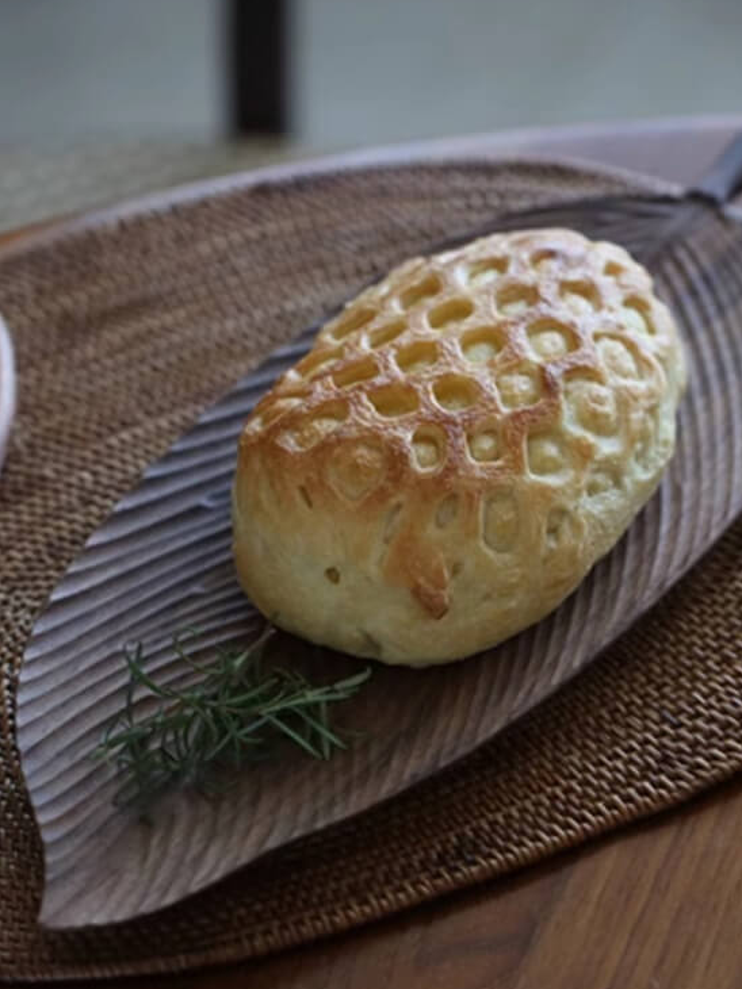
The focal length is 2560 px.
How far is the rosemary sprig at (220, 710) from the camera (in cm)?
84.1
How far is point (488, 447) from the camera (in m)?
0.874
